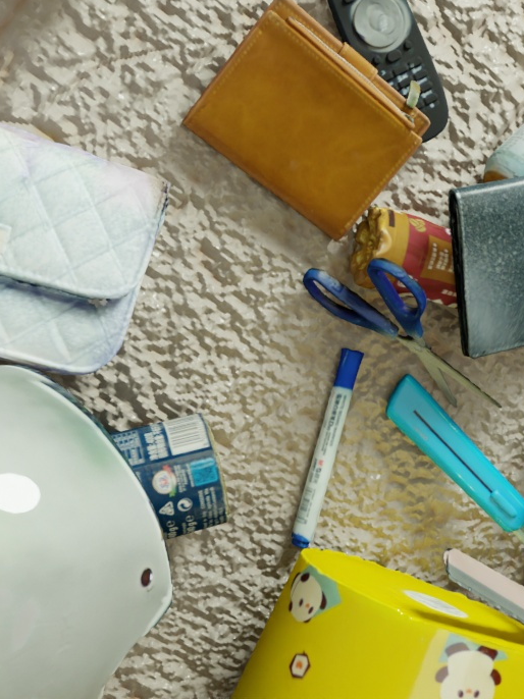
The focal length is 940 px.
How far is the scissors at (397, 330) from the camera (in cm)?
64.0
